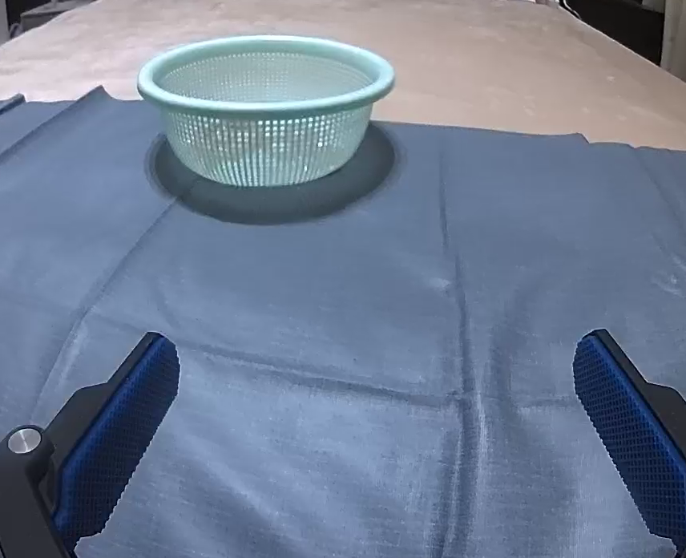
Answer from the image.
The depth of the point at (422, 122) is 0.46 m.
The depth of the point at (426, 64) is 0.62 m.
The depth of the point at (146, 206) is 0.34 m.
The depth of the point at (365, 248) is 0.31 m.
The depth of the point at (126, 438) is 0.09 m.
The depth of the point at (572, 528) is 0.18 m.
